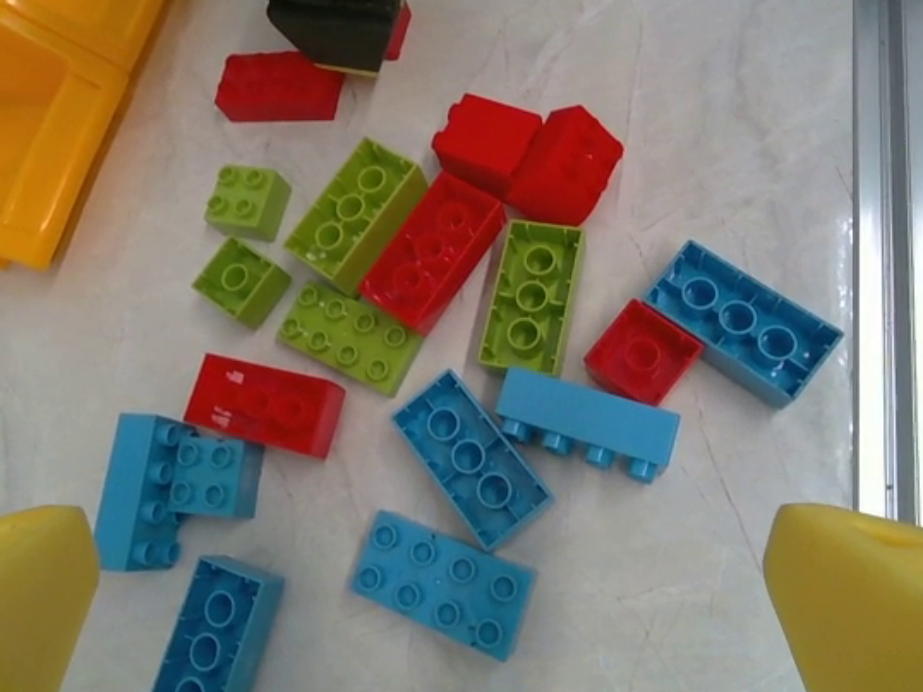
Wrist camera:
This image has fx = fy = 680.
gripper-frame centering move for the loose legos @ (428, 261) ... right: 1 mm; down: 41 mm
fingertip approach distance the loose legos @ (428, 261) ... 189 mm
